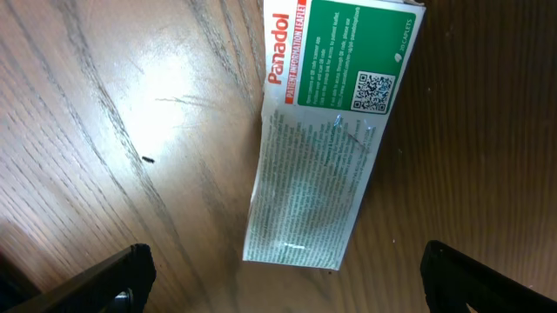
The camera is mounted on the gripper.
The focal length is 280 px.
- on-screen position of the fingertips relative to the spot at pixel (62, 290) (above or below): above
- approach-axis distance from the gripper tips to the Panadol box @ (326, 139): 1 inch
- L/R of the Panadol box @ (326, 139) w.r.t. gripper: right
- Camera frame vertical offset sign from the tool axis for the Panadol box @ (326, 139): up
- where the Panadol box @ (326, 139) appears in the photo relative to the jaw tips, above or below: above
